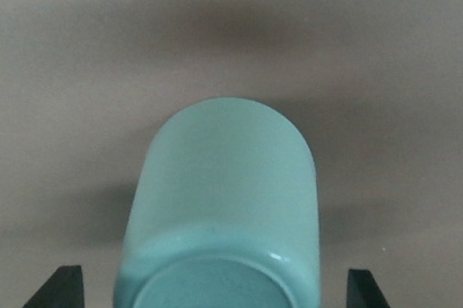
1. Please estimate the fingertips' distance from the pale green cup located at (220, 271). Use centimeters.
Distance is 5.7 cm.
